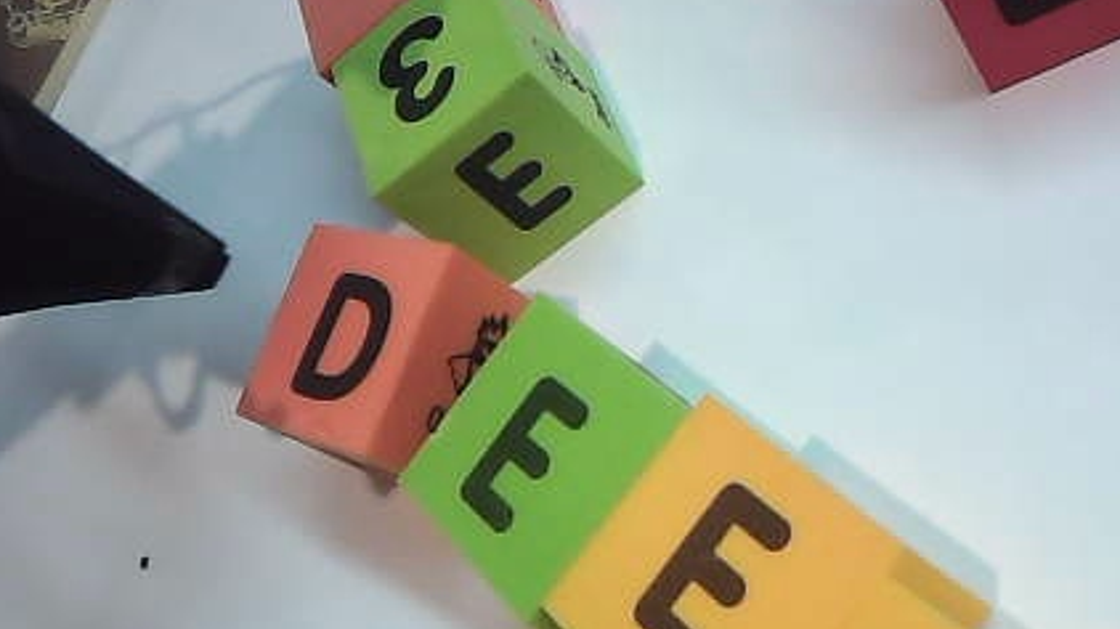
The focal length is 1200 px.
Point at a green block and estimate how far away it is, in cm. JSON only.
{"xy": [492, 110], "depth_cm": 27.9}
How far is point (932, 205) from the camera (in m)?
0.26
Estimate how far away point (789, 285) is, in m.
0.28
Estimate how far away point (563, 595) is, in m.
0.22
